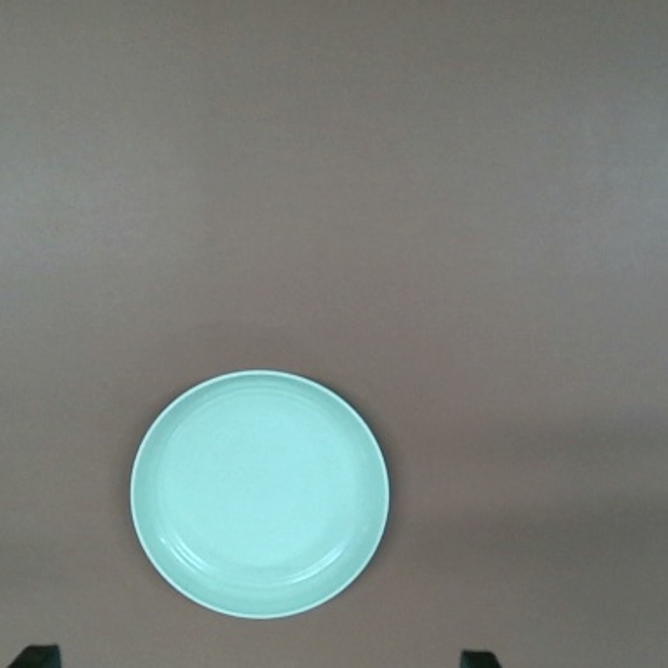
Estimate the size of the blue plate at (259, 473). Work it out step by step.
True size ≈ 19.8 cm
Edges: (131, 493), (388, 493)
Size in the image = 388 - 131 = 257 px
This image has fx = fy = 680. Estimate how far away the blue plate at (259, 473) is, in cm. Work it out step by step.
Depth = focal length × true size / size in the image = 680 × 19.8 / 257 = 52.4 cm
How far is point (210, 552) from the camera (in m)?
0.548
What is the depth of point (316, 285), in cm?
51.4
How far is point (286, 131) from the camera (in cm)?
49.3
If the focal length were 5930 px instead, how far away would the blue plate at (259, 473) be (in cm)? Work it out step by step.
Depth = focal length × true size / size in the image = 5930 × 19.8 / 257 = 456.9 cm
